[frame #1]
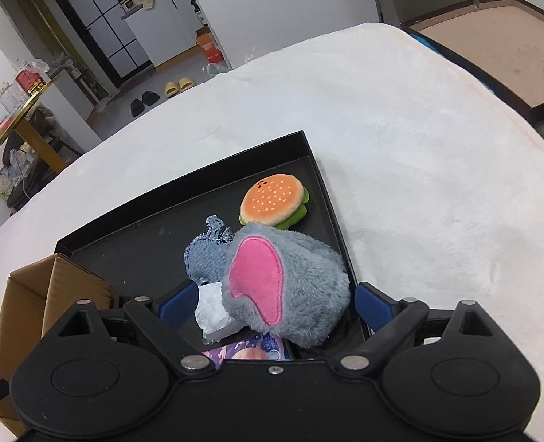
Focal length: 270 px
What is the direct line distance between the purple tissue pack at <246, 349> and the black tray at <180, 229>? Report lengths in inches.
About 6.4 inches.
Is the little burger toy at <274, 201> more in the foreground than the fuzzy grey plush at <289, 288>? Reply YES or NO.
NO
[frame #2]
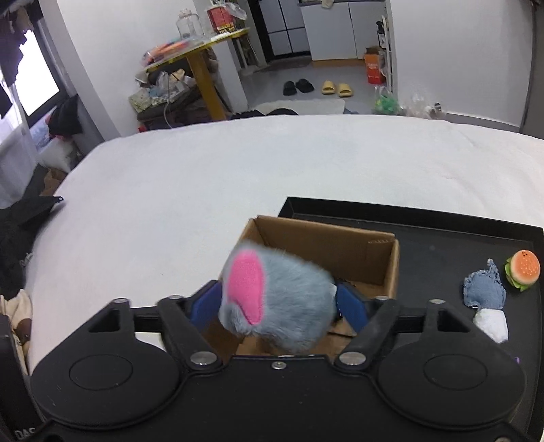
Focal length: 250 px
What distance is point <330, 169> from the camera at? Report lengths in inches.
It's roughly 18.2 inches from the lens.
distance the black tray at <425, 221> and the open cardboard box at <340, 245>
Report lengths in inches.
Around 6.2 inches.
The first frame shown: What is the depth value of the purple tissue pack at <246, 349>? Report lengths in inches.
7.0 inches, roughly.
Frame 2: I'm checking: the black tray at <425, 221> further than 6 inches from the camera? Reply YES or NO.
YES
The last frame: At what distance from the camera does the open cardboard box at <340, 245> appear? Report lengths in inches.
Approximately 9.8 inches.
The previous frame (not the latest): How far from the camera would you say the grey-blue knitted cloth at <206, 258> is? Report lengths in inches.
About 9.2 inches.
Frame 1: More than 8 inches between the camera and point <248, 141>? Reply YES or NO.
YES
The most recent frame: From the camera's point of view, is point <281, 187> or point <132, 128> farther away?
Point <132, 128> is farther.
